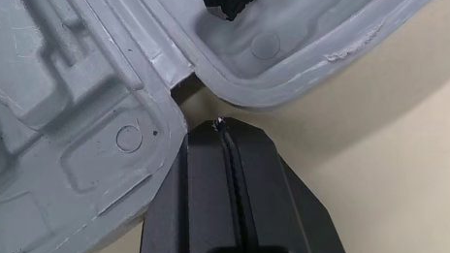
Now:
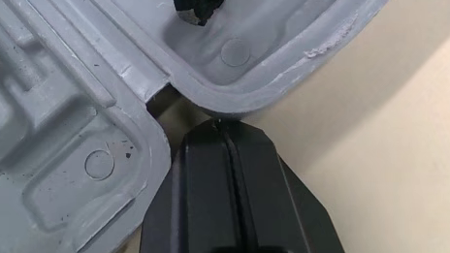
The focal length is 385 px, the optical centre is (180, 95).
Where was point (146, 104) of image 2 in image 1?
[171, 90]
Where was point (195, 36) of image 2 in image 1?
[226, 27]
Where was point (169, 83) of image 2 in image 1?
[193, 73]
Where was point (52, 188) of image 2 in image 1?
[86, 155]
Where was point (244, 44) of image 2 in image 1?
[273, 38]
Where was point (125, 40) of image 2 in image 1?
[159, 28]
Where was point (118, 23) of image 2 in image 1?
[154, 12]
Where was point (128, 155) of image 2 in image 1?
[155, 133]
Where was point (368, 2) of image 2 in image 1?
[396, 9]
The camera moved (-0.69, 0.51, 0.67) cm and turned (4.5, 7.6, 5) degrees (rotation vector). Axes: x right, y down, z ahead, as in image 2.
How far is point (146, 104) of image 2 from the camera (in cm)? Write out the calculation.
Match in image 1: (171, 90)
Lens distortion: small
Corrected for the turn = (171, 90) rotated by (-4.5, -7.6, -5) degrees = (120, 123)
Disparity in x = 120 - 146 = -26 px
Pixels from centre = 120 - 180 = -60 px
Depth = (focal length × move right - pixels from centre × move ahead) / disparity = (385 × (-0.69) - (-60) × 0.67) / (-26) = (-265.65 - (-40.2)) / (-26) = -225.45 / (-26) = 8.7 cm
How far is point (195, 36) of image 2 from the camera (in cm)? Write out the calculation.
Match in image 1: (226, 27)
Lens distortion: small
Corrected for the turn = (226, 27) rotated by (-4.5, -7.6, -5) degrees = (170, 57)
Disparity in x = 170 - 195 = -25 px
Pixels from centre = 170 - 180 = -10 px
Depth = (focal length × move right - pixels from centre × move ahead) / disparity = (385 × (-0.69) - (-10) × 0.67) / (-25) = (-265.65 - (-6.7)) / (-25) = -258.95 / (-25) = 10.4 cm
